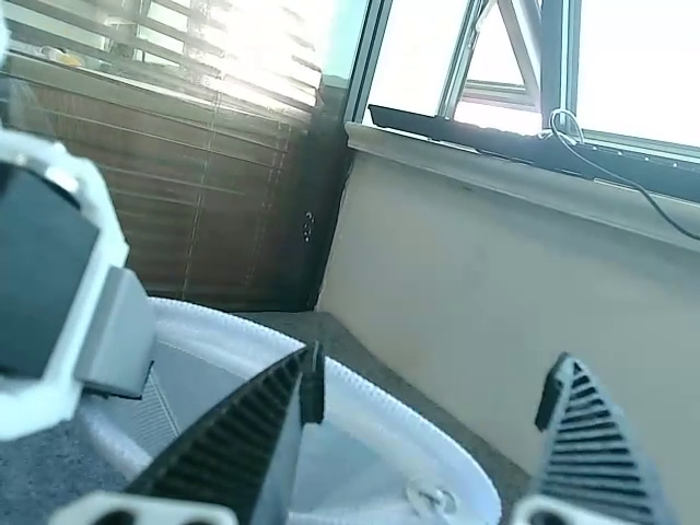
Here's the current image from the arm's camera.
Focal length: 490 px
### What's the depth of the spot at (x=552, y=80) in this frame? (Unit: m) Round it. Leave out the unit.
0.79

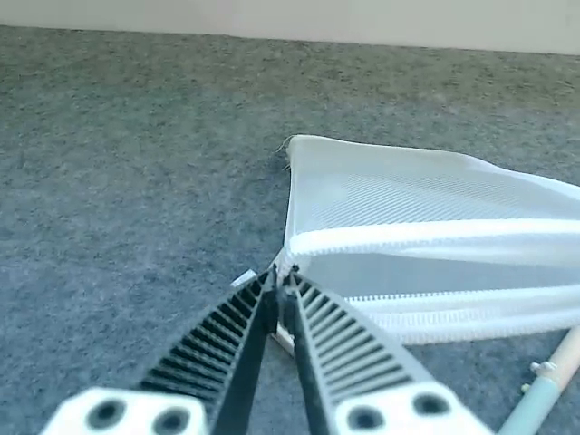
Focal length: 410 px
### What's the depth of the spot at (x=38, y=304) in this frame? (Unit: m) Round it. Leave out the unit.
0.25

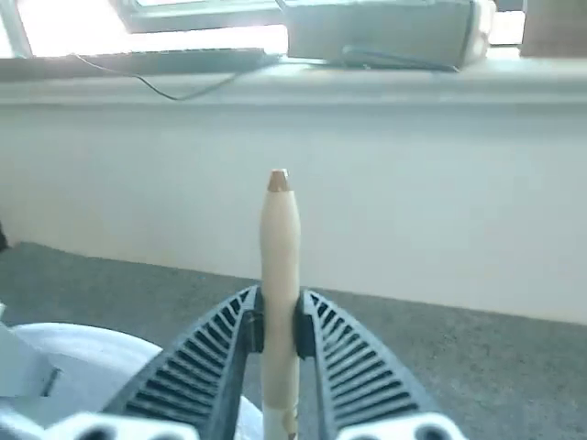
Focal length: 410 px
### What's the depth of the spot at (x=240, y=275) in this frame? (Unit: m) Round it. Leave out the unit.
0.60

